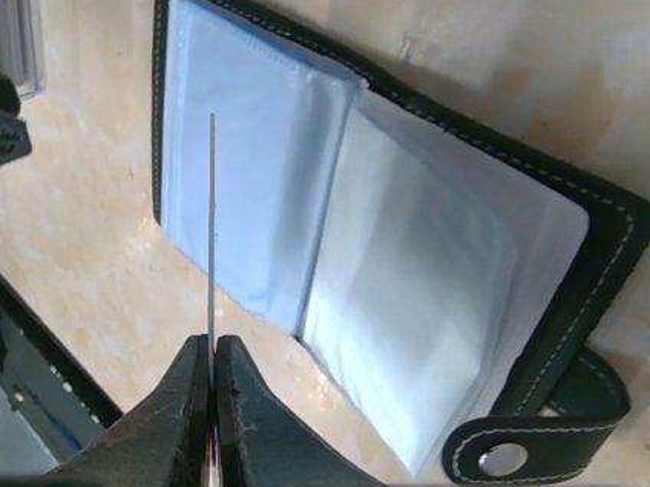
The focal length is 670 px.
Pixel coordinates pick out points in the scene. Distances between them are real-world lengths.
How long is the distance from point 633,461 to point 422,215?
0.077 meters

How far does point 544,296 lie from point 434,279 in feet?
0.097

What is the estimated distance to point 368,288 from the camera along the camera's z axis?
0.188 m

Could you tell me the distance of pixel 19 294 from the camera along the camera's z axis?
466mm

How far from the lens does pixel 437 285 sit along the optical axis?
0.170 meters

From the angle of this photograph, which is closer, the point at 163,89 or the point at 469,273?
the point at 469,273

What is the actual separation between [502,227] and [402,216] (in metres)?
0.027

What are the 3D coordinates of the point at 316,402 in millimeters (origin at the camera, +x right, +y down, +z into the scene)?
(-4, 58, 245)

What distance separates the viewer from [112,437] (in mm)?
86

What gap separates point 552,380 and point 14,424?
21.80 inches

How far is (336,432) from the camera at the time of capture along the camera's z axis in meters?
0.244

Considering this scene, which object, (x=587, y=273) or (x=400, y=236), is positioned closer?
(x=587, y=273)

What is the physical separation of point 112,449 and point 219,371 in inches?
1.50

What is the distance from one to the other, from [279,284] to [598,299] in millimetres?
100

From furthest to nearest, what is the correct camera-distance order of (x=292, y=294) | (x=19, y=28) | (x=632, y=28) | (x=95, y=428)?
1. (x=95, y=428)
2. (x=19, y=28)
3. (x=292, y=294)
4. (x=632, y=28)

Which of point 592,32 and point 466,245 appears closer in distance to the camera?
point 592,32

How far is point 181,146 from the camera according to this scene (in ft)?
0.736

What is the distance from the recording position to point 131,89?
9.83 inches

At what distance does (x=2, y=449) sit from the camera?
2.166 feet

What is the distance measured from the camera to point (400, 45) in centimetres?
16.5

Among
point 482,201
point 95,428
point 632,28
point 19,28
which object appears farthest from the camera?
point 95,428

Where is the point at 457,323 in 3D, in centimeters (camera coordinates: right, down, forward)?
(3.1, 2.0, 16.6)

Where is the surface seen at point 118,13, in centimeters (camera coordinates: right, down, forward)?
(-7.6, -8.5, 23.7)
